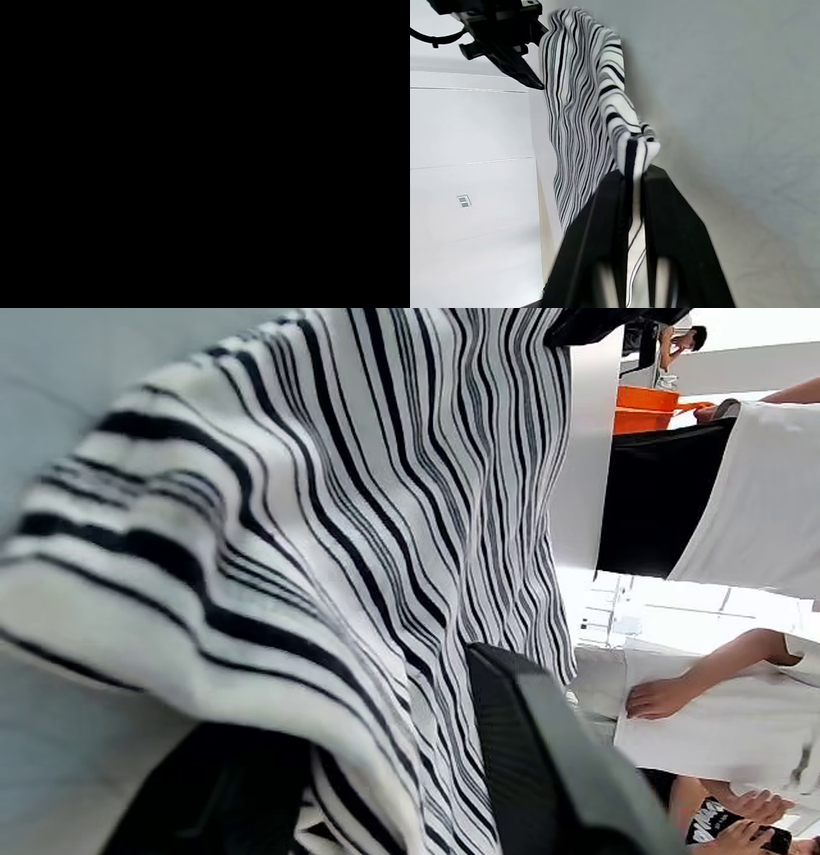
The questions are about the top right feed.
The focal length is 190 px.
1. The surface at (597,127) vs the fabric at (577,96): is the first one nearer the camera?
Yes.
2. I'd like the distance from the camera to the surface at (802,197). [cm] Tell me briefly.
The camera sees the surface at (802,197) at a depth of 6.7 cm.
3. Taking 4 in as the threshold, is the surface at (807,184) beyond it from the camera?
No.
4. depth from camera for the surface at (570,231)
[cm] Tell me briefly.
From the lens, the surface at (570,231) is about 6.0 cm away.
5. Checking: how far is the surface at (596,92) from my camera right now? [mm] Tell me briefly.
Seen from the camera, the surface at (596,92) lies at a depth of 149 mm.
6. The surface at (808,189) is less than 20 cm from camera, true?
Yes.
